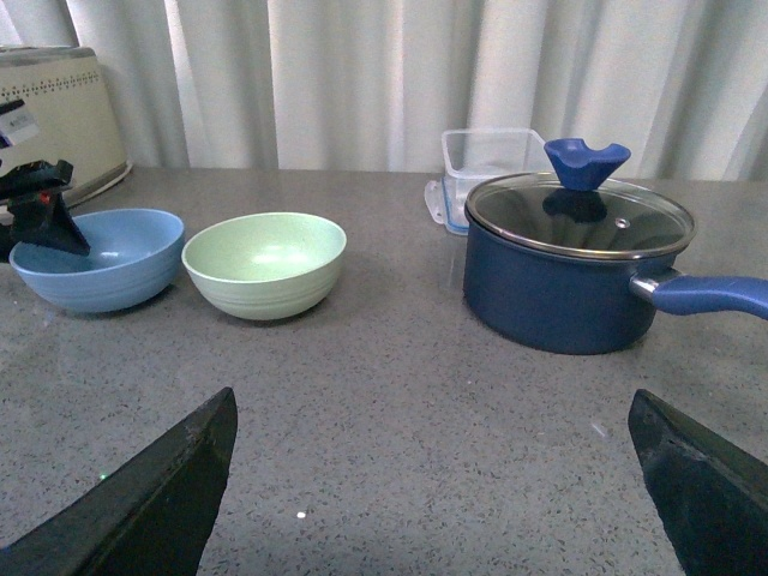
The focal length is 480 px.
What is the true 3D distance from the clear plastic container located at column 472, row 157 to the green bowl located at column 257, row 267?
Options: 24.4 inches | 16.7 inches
16.7 inches
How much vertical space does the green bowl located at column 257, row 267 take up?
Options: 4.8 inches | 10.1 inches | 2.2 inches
2.2 inches
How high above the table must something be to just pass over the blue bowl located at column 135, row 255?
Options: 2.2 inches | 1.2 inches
2.2 inches
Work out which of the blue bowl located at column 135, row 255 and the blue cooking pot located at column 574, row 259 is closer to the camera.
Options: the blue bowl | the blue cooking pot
the blue cooking pot
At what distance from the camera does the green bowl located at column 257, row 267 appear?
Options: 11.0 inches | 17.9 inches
17.9 inches
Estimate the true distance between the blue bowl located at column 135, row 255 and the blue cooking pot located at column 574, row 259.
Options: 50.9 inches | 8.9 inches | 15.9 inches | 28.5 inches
15.9 inches
